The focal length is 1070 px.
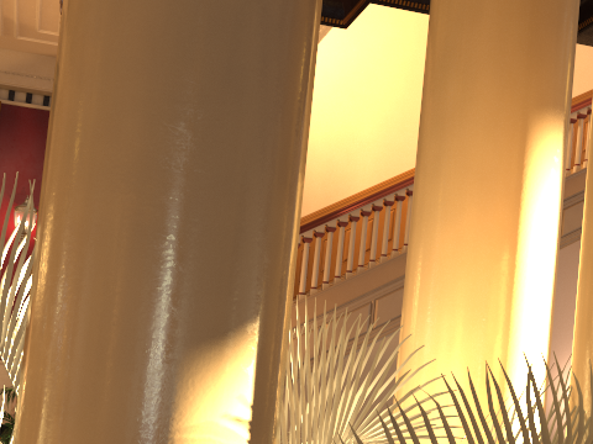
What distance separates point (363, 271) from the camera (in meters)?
12.0

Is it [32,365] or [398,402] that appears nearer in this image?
[32,365]

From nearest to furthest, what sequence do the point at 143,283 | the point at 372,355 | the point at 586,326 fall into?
the point at 143,283, the point at 586,326, the point at 372,355

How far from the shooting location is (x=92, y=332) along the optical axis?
1.31 m

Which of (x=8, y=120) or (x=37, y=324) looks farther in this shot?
(x=8, y=120)

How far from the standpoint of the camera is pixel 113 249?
132cm

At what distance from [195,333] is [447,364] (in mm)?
1112

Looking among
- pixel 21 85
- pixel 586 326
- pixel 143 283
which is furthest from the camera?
pixel 21 85

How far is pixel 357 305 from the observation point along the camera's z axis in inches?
474

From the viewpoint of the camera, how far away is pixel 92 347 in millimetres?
1305

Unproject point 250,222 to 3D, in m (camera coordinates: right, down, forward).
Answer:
(-0.06, 0.00, 1.37)

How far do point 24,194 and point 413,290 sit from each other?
42.6ft

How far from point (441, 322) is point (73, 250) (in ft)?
3.85

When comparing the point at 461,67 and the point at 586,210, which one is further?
the point at 461,67

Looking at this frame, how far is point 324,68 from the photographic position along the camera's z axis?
1640cm

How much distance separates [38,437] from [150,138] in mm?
391

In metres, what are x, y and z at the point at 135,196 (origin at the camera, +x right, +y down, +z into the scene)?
(-0.19, -0.03, 1.33)

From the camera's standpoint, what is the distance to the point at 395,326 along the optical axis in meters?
12.1

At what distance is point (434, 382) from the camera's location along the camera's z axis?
232 cm

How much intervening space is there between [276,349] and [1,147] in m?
14.0

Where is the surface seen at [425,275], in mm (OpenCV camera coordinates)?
(294, 122, 2397)

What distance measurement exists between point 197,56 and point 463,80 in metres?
1.19

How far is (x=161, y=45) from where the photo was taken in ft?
4.46
